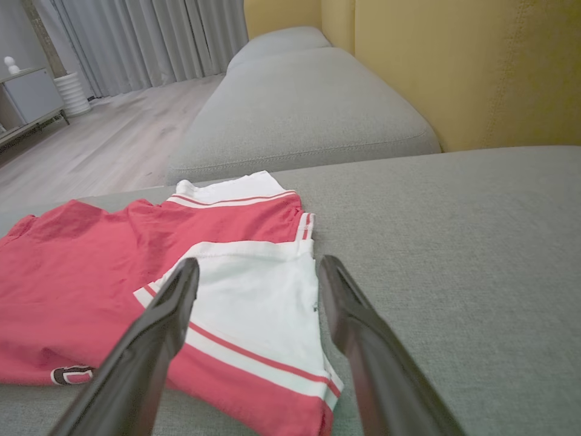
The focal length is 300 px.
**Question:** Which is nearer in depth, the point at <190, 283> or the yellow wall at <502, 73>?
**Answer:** The point at <190, 283>

